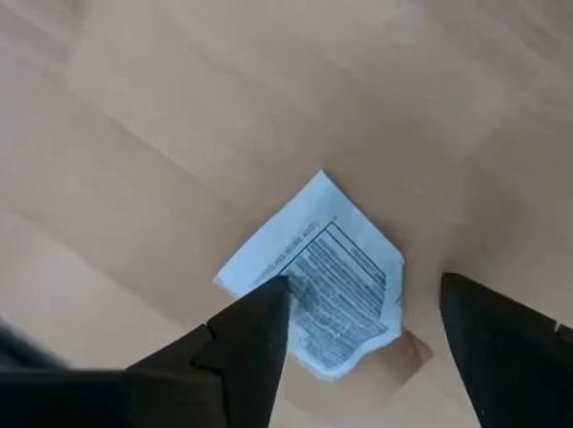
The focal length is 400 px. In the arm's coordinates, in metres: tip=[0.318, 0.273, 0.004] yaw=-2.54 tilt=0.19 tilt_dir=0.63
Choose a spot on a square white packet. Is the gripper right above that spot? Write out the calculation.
Square white packet: at (318, 274)
Where the gripper would land: (364, 284)
Offset right in the picture ≈ -0.013 m
Offset up in the picture ≈ 0.002 m
Picture right, in the arm's axes = (cos(yaw), sin(yaw)) = (cos(-2.54), sin(-2.54)) = (-0.824, -0.566)
Picture up, in the arm's axes = (-sin(yaw), cos(yaw)) = (0.566, -0.824)
Move = offset right × picture right + offset up × picture up = -0.013 × (-0.824, -0.566) + 0.002 × (0.566, -0.824) = (0.012, 0.006) m
New position = tip + move = (0.318, 0.273) + (0.012, 0.006) = (0.330, 0.279) m
Length of the move = √(0.012² + 0.006²) = 0.013 m
Lined up (within 0.02 m)? 0.013 < 0.02, so yes
